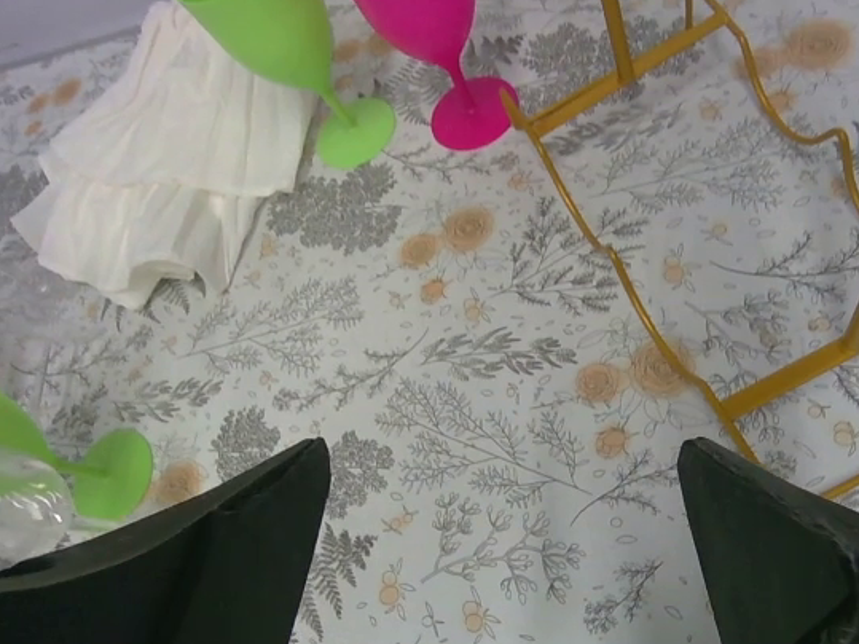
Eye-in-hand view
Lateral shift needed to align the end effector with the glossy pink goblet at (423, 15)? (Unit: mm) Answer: Left by 53 mm
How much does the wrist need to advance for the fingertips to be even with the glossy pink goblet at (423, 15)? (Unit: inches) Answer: Approximately 13.1 in
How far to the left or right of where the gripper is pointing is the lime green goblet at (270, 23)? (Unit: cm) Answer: Left by 15.4 cm
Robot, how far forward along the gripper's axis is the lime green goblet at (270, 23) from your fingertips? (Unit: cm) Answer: Approximately 34.4 cm
